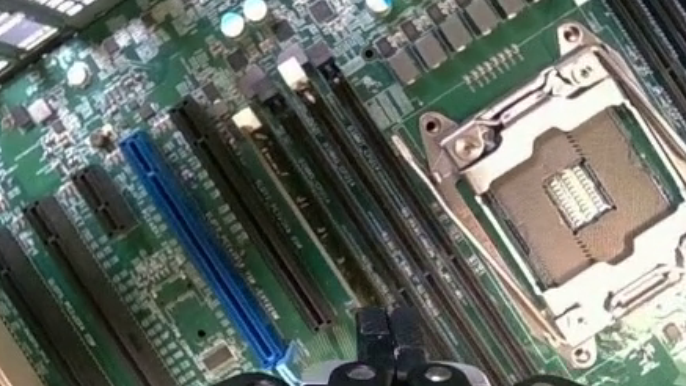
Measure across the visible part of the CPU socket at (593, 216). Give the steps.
True size ≈ 8.3 cm
Opposite edges: (518, 90), (646, 304)
Apparent size = √((646 - 518)² + (304 - 90)²) = 249 px
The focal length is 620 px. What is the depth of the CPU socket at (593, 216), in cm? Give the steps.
Depth = focal length · true size / apparent size = 620 · 8.3 / 249 = 20.7 cm
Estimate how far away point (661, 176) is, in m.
0.207
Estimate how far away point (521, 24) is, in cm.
20.9
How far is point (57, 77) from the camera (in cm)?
21.6
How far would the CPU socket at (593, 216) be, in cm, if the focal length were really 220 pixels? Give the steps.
Depth = focal length · true size / apparent size = 220 · 8.3 / 249 = 7.3 cm
